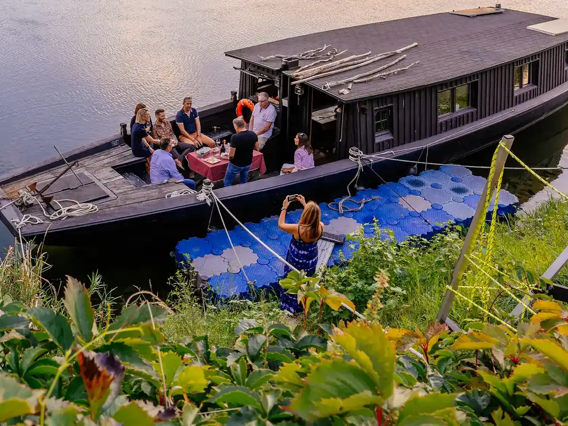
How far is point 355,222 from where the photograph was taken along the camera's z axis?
8209 millimetres

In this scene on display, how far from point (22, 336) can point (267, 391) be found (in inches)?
28.0

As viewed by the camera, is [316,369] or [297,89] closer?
[316,369]

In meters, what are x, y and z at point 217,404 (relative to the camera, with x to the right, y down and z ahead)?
(-0.18, 0.52, 1.59)

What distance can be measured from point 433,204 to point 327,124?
7.67 feet

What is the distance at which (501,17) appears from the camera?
503 inches

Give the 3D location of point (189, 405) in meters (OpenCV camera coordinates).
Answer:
(-0.23, 0.47, 1.44)

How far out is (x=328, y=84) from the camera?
8559 millimetres

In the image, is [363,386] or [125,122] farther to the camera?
[125,122]

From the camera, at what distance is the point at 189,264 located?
289 inches

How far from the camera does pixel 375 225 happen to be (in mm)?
6867

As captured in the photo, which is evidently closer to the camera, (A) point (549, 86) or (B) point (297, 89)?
(B) point (297, 89)

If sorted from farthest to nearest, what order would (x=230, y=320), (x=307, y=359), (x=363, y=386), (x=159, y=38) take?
1. (x=159, y=38)
2. (x=230, y=320)
3. (x=307, y=359)
4. (x=363, y=386)

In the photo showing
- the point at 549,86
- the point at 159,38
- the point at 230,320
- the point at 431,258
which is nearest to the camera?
the point at 230,320

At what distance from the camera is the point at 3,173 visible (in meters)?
10.6

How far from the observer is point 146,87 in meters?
14.1

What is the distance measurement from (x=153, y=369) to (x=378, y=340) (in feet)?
2.05

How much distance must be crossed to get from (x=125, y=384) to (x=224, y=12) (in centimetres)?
1928

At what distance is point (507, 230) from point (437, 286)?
2.70m

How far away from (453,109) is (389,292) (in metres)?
5.22

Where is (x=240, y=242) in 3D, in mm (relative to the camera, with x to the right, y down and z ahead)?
(-574, 382, 7743)

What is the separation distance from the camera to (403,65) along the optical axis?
31.5 feet

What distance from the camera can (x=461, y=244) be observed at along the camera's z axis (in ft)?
23.0
